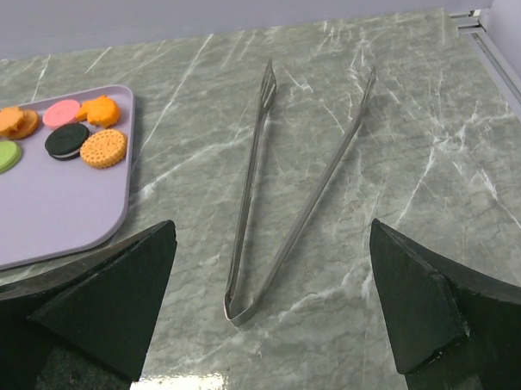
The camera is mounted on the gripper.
Taken left-right from the claw, the tray at (64, 207) is located 0.201 m left.
Depth-wise, along the approach, the tray at (64, 207) lies in front of the fingers by 0.106 m.
